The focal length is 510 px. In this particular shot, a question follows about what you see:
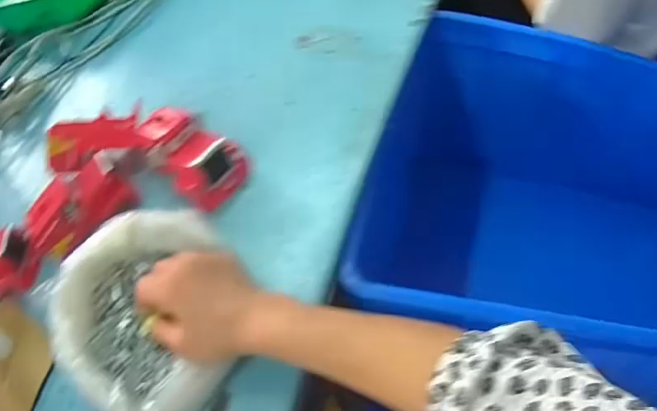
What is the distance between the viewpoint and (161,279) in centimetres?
41.0

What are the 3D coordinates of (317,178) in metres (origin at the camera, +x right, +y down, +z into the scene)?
(-0.011, -0.028, 0.531)

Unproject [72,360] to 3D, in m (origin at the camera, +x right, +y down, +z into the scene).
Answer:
(-0.238, 0.120, 0.399)

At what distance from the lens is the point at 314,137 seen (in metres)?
0.563

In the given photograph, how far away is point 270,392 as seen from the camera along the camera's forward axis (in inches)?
15.88

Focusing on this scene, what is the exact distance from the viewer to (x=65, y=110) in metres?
0.676

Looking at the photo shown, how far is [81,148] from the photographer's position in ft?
1.790

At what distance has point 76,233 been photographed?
502mm

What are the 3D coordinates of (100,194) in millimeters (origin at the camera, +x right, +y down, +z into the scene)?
(-246, -22, 505)

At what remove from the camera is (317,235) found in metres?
0.492

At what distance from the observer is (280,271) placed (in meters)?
0.474

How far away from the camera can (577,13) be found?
0.703 meters
